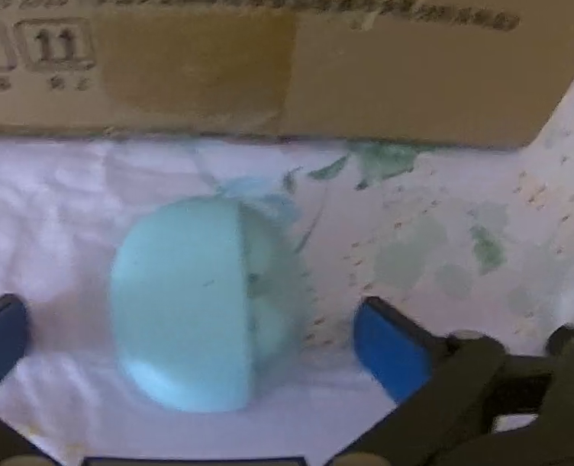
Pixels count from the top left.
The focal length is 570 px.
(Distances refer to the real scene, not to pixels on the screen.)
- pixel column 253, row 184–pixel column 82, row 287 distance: 6.3 cm.
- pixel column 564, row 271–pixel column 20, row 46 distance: 19.0 cm.
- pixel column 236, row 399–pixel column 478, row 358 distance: 6.5 cm.
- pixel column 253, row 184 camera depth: 18.2 cm.
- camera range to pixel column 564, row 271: 18.4 cm.
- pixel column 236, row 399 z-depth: 13.6 cm.
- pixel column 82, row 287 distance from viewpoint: 15.7 cm.
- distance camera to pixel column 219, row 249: 14.3 cm.
